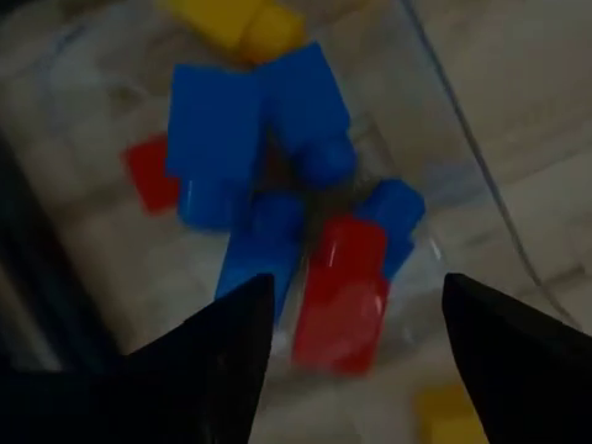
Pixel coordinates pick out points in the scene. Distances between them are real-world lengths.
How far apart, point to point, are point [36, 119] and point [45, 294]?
9.0cm.
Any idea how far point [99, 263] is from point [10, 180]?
5.9cm.
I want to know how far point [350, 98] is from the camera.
20.6cm.
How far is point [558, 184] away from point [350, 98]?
12.2cm.
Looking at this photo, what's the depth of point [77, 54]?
21.1cm.
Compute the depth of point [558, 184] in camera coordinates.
20.5cm.
